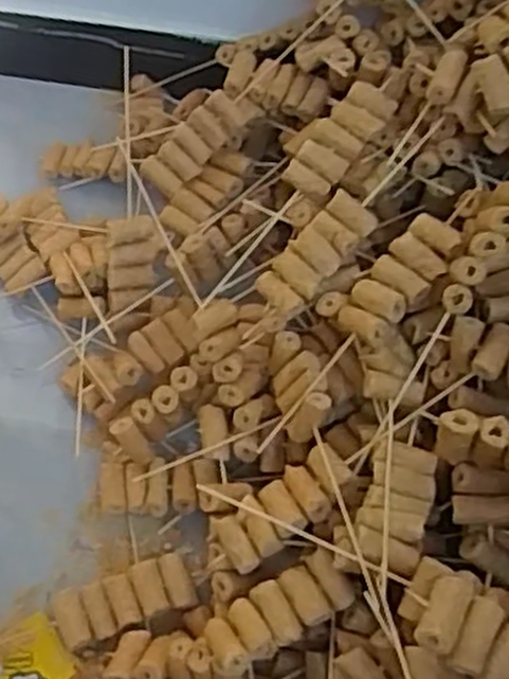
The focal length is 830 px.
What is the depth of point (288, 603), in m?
0.512
